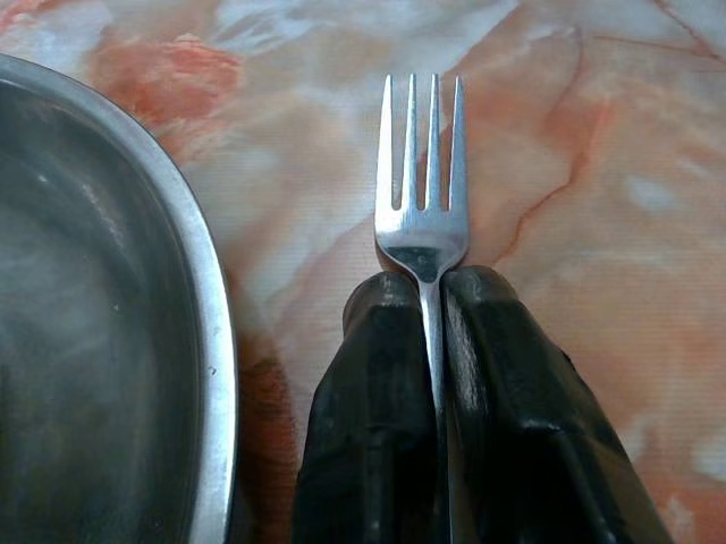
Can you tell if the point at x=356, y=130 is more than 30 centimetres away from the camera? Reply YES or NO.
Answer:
NO
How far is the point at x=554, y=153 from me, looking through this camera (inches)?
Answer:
4.9
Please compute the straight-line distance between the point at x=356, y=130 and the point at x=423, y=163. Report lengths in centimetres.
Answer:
2.3
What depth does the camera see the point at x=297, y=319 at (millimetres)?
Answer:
103
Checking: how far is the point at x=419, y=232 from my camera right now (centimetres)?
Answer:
11.5
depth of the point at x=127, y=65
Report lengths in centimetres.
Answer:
15.2
